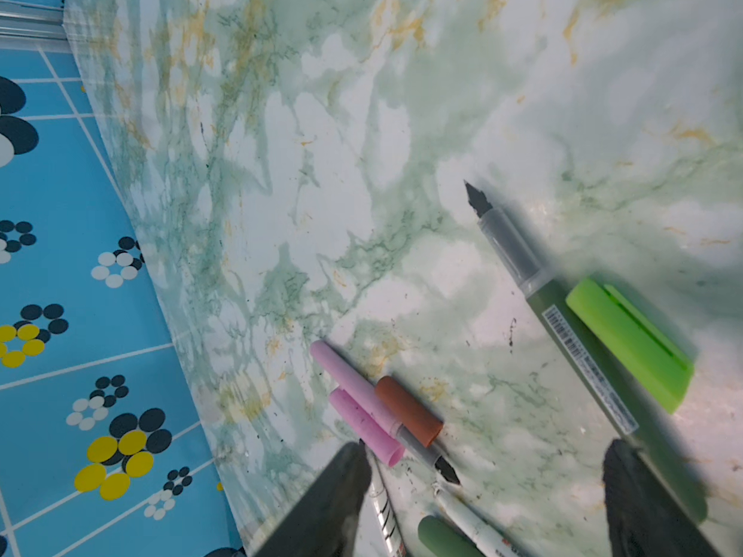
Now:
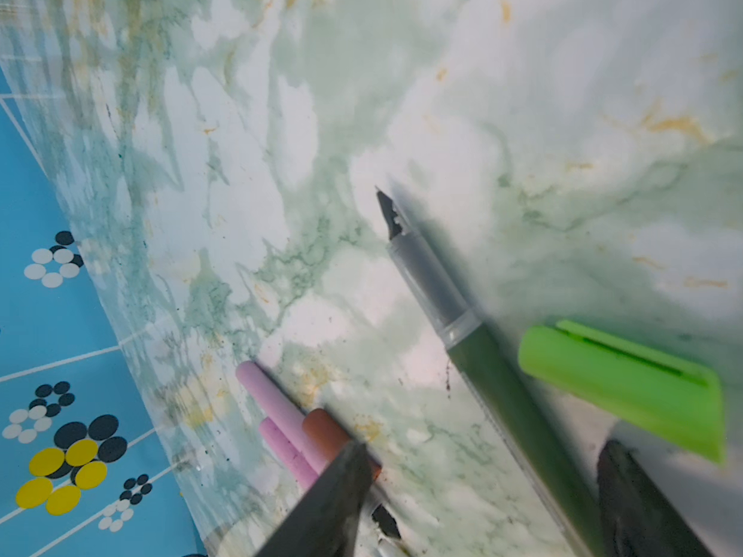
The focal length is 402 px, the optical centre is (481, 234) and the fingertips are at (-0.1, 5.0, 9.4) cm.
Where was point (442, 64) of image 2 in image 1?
[521, 92]
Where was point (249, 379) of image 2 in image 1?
[322, 356]
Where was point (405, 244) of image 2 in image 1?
[492, 219]
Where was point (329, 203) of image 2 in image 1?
[415, 198]
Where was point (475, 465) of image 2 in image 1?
[531, 408]
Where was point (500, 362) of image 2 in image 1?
[567, 308]
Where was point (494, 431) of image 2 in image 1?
[551, 373]
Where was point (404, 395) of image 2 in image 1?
[470, 355]
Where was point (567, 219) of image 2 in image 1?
[614, 202]
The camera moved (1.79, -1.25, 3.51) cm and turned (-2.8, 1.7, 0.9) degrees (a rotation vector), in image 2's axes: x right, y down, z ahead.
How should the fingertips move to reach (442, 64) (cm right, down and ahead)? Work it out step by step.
Same point in image 1: (521, 92)
Lens distortion: small
Without the rotation = (521, 92) rotated by (2.8, -1.7, -0.9) degrees = (507, 69)
Parallax in x = 507 − 442 = 65 px
Pixels from centre = 507 − 481 = 26 px
Depth = (focal length × move right − pixels from centre × move ahead) ÷ parallax = (402 × 1.79 − 26 × 3.51) ÷ 65 = (719.58 − 91.26) ÷ 65 = 628.32 ÷ 65 = 9.7 cm
Right of the camera ≈ -1.0 cm
Down from the camera ≈ -3.9 cm
Offset = (right, down, depth) − fingertips = (-1.0, -3.9, 9.7) − (-0.1, 5.0, 9.4) = (-0.9, -8.9, 0.3) cm
Between the fingers? no
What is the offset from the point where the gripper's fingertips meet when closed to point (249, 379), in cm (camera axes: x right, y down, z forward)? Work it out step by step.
Same point in image 1: (322, 356)
Lens distortion: small
Without the rotation = (322, 356) rotated by (2.8, -1.7, -0.9) degrees = (312, 339)
Parallax in x = 312 − 249 = 63 px
Pixels from centre = 312 − 481 = -169 px
Depth = (focal length × move right − pixels from centre × move ahead) ÷ parallax = (402 × 1.79 − (-169) × 3.51) ÷ 63 = (719.58 − (-593.19)) ÷ 63 = 1312.77 ÷ 63 = 20.8 cm
Right of the camera ≈ -12.1 cm
Down from the camera ≈ 7.1 cm
Offset = (right, down, depth) − fingertips = (-12.1, 7.1, 20.8) − (-0.1, 5.0, 9.4) = (-12.0, 2.1, 11.4) cm
Between the fingers? no
